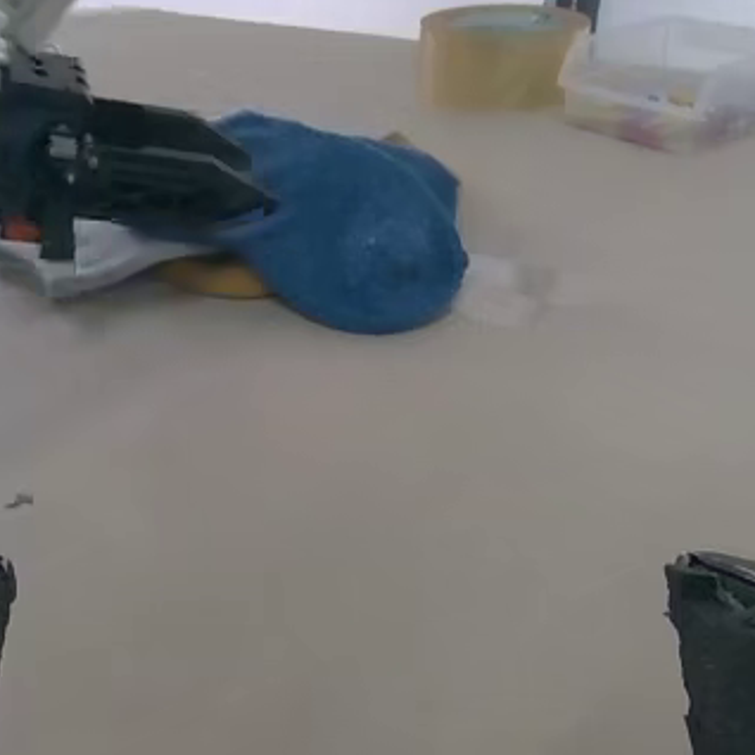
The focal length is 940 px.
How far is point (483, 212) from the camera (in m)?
0.466
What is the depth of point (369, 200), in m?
0.397
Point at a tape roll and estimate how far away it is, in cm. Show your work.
Location: (492, 58)
Opposite edges: (421, 56), (566, 56)
Apparent span = 566 - 421 = 145 px
True span ≈ 9.6 cm
Depth = focal length * true span / apparent span = 940 * 9.6 / 145 = 62.2 cm
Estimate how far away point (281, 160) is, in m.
0.414
